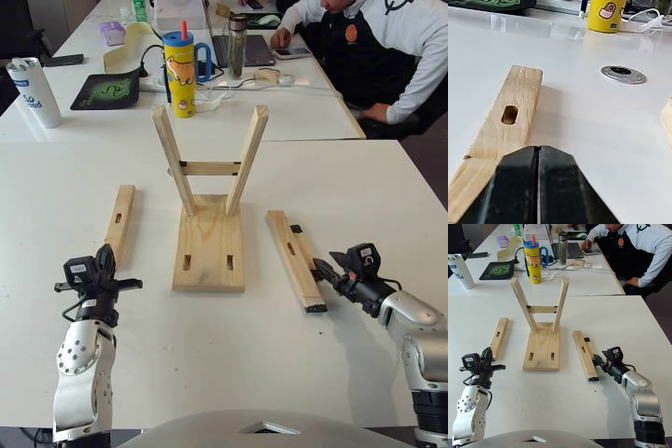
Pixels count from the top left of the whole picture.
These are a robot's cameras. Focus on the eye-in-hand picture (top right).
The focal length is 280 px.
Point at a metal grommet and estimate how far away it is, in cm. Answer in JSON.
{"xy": [624, 74], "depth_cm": 36.4}
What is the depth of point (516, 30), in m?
0.52
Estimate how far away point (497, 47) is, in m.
0.42
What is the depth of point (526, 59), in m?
0.39
